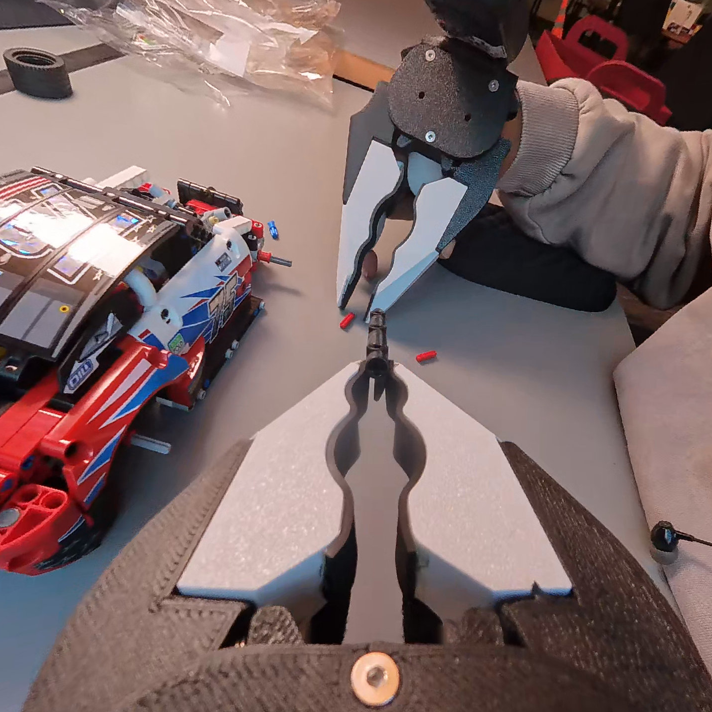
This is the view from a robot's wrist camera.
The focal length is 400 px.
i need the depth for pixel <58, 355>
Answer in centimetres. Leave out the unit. 14.5
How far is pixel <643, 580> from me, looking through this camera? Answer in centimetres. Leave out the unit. 5.9
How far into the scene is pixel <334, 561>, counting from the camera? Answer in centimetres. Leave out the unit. 6.6
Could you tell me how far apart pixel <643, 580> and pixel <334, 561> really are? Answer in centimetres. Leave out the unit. 5.2
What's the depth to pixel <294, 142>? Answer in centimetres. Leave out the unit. 46.2
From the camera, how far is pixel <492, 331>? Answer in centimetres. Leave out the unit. 31.0
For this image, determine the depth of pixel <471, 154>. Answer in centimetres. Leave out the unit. 24.8
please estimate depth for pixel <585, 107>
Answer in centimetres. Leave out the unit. 31.4
